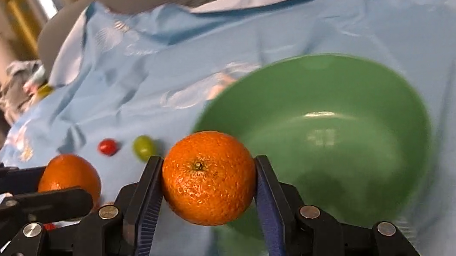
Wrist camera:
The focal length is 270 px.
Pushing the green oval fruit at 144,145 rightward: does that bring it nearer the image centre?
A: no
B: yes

B: yes

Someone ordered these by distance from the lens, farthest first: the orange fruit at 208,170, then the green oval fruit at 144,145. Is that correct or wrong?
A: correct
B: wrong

B: wrong

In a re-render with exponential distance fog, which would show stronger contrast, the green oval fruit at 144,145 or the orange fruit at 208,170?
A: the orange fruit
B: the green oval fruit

A: the orange fruit

